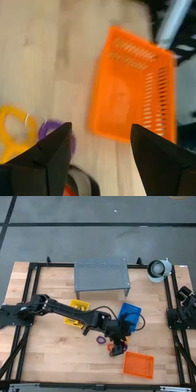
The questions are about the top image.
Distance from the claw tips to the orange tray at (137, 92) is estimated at 0.271 m.
